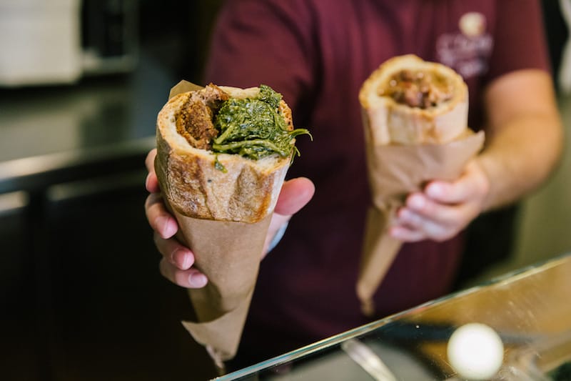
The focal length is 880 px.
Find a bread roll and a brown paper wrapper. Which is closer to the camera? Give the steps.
Bread roll: at (213, 170), depth ≈ 60.2 cm
Brown paper wrapper: at (221, 271), depth ≈ 66.6 cm
Depths: 60.2 < 66.6
Closer to the camera: bread roll
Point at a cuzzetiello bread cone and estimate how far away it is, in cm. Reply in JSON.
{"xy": [223, 193], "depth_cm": 61.7}
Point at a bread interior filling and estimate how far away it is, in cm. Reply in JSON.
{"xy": [238, 124], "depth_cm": 58.9}
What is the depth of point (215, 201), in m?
0.624
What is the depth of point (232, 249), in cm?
66.1
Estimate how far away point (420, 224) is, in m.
0.960
